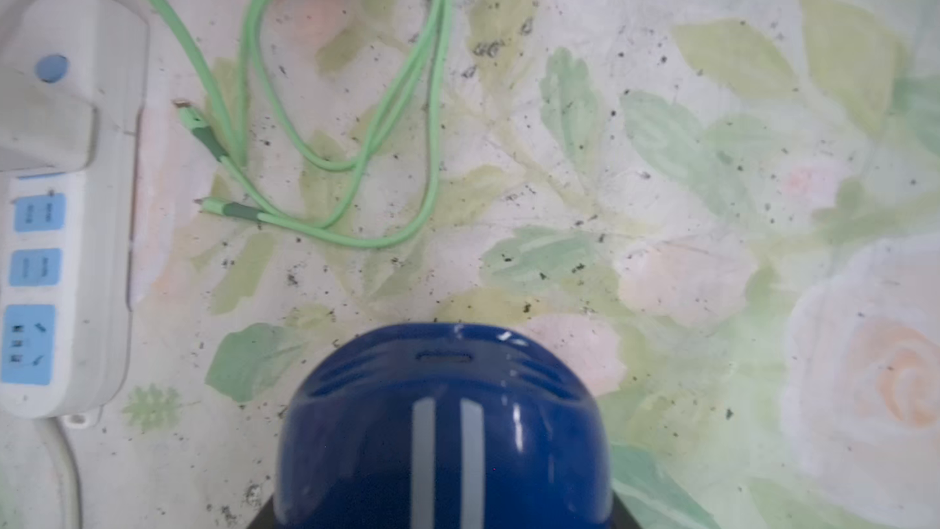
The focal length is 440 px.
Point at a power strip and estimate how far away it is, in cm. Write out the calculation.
Position in the image: (81, 41)
Edges: (8, 200), (131, 207)
Apparent size = sqrt((131 - 8)^2 + (207 - 200)^2) = 123 px
Real size: about 5.7 cm
Distance = focal length * real size / apparent size = 440 * 5.7 / 123 = 20.4 cm
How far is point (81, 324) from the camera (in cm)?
19.8
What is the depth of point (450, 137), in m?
0.183
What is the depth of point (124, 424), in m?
0.217
